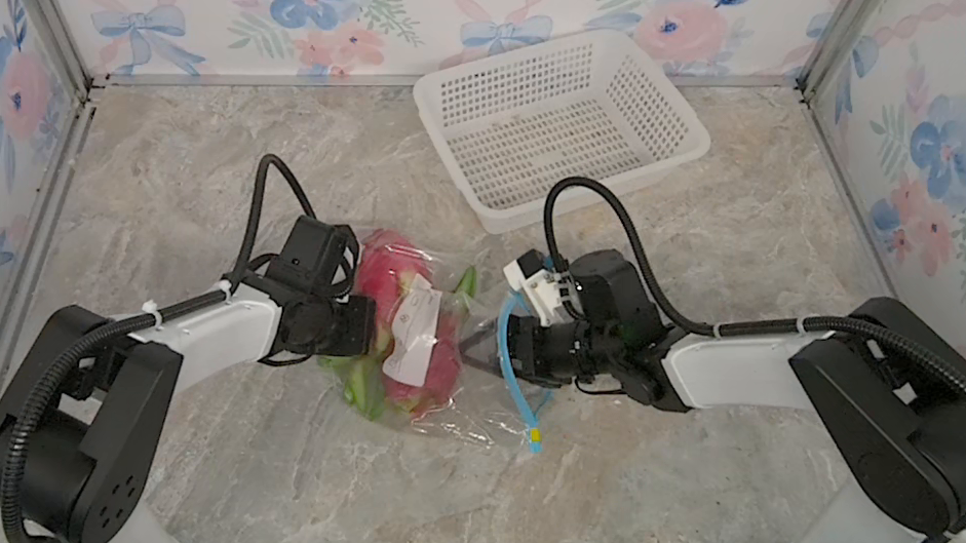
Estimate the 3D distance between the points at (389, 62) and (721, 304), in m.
0.60
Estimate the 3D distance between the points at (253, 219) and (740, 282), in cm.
66.2
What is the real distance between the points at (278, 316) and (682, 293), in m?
0.57
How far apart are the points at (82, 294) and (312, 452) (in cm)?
37.1
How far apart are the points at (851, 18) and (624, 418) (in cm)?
69.5
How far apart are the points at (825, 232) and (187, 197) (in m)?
0.89
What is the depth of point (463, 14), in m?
1.17
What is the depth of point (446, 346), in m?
0.84
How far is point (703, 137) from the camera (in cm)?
102.6
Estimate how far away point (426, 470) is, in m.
0.85
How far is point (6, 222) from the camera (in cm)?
106.6
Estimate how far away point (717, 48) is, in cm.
121.5
